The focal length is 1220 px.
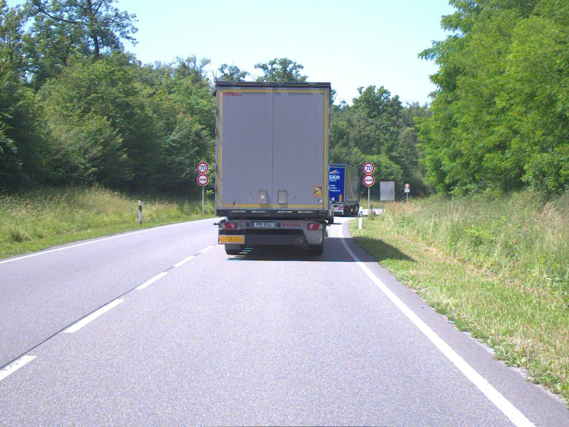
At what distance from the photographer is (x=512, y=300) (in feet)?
56.2

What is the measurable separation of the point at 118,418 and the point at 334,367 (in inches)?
111

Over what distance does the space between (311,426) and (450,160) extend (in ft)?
202

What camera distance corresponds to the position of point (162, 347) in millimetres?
11884

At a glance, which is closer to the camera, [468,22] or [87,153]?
[468,22]

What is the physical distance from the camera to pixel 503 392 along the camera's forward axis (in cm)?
938

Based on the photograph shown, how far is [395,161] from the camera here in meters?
77.2

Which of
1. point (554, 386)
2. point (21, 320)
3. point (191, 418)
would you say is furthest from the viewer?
point (21, 320)

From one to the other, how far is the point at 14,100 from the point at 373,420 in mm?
49096

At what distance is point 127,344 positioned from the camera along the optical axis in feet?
39.8

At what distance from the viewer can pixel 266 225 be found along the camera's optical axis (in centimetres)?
2658

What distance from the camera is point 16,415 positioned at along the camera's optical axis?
830 cm

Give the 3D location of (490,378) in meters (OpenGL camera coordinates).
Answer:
(1.71, -1.36, -10.11)

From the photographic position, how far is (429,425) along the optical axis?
8.07 m

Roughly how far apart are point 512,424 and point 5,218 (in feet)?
114

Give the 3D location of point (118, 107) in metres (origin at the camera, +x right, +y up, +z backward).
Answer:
(-10.73, 6.81, -78.96)

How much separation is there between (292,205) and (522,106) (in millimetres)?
18579

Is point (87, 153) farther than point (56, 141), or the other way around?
point (87, 153)

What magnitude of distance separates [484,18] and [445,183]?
20544 millimetres

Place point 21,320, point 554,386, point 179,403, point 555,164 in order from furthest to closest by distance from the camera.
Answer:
point 555,164 → point 21,320 → point 554,386 → point 179,403

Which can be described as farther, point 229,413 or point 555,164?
point 555,164

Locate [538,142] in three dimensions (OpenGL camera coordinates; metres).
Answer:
(8.65, 2.41, -41.42)

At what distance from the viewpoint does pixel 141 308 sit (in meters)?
15.8
